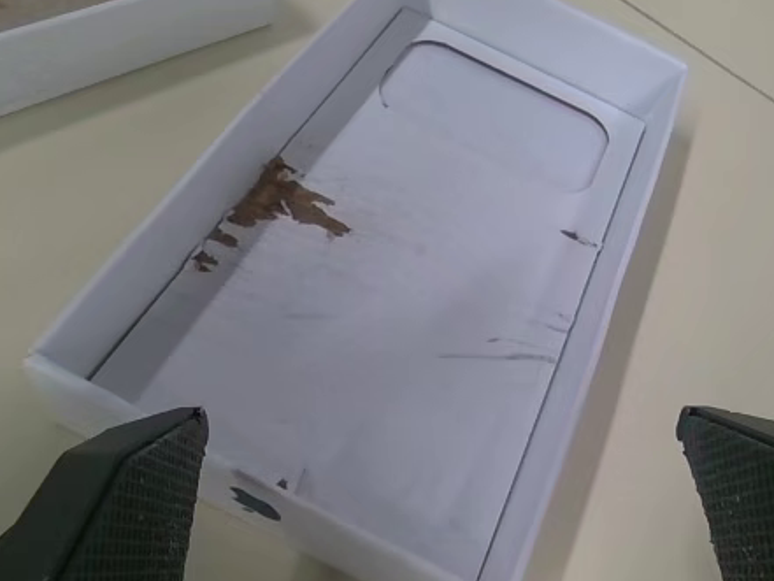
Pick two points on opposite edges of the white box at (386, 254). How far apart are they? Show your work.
True size ~ 10.2 cm
Edge pixels: (199, 163), (597, 357)
Apparent size = sqrt((597 - 199)**2 + (357 - 163)**2) = 443 px
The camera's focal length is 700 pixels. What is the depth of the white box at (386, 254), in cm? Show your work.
Depth = focal length * true size / apparent size = 700 * 10.2 / 443 = 16.1 cm
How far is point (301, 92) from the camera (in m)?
0.183
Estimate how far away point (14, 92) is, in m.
0.166
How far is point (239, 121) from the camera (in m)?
0.158
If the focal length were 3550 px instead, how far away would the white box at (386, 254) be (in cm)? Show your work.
Depth = focal length * true size / apparent size = 3550 * 10.2 / 443 = 81.7 cm
